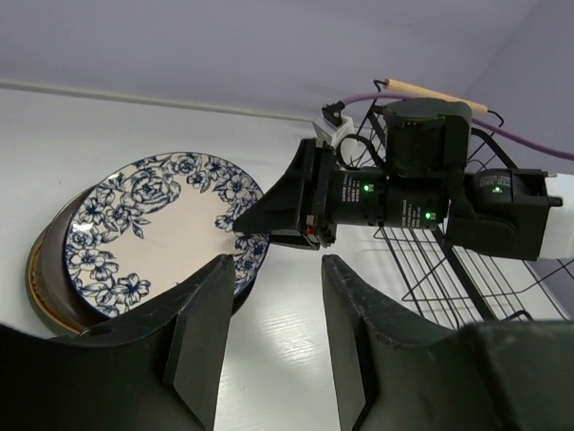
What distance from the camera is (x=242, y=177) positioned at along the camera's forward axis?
458 millimetres

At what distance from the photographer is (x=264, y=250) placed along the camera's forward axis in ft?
1.314

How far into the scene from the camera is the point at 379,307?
0.088 m

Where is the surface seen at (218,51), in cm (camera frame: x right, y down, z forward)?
(-12.1, -29.0, 66.0)

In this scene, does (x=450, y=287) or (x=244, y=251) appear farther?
(x=450, y=287)

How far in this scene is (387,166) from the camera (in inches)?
12.75

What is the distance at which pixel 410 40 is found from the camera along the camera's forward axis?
77.3cm

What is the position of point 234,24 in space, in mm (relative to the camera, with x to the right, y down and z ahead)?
(-89, -324, 631)

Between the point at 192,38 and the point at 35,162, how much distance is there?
1.040 feet

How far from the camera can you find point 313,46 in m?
0.713

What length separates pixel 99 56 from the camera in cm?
59.9

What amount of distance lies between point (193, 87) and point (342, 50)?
0.999 feet

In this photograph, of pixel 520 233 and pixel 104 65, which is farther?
pixel 104 65

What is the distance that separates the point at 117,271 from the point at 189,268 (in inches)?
2.96

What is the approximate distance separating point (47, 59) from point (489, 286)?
0.841m

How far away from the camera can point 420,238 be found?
2.261 ft

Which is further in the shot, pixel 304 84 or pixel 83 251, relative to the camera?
pixel 304 84

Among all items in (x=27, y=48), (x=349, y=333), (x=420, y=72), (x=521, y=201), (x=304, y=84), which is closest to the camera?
(x=349, y=333)

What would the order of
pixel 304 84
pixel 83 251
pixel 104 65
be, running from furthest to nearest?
pixel 304 84 → pixel 104 65 → pixel 83 251

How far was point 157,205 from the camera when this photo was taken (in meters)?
0.448

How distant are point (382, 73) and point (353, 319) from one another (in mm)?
835

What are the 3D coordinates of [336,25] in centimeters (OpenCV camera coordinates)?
(9.2, -35.5, 69.4)

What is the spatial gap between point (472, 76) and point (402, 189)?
30.07 inches
